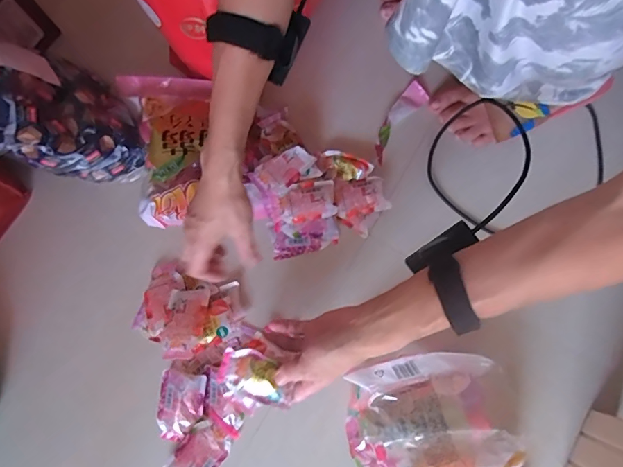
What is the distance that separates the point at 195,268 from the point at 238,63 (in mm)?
214

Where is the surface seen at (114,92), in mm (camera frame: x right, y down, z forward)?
(-261, -188, 541)

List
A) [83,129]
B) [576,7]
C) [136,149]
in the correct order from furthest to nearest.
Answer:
[136,149], [83,129], [576,7]

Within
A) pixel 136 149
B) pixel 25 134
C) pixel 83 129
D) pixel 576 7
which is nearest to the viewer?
pixel 576 7

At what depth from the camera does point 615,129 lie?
0.642m

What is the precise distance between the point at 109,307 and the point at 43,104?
0.831 ft

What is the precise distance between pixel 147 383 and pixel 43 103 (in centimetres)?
34.7

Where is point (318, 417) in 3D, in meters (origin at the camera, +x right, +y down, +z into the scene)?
(0.007, 0.219, 0.507)

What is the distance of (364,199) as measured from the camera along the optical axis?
54.0 cm

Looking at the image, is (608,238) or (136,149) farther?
(136,149)

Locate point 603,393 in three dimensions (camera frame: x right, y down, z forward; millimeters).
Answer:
(353, 193, 520)

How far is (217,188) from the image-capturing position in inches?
15.18

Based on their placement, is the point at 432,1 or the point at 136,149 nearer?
the point at 432,1

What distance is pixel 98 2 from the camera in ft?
2.034

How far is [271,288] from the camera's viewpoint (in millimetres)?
536

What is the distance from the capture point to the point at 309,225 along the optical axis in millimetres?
527

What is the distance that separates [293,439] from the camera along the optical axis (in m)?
0.507

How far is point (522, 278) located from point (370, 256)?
24.2 cm

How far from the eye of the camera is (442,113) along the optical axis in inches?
22.35

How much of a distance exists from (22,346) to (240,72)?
43.1 cm

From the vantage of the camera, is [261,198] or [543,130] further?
[543,130]

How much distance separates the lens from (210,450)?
1.607 feet

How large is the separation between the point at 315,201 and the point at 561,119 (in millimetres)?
367
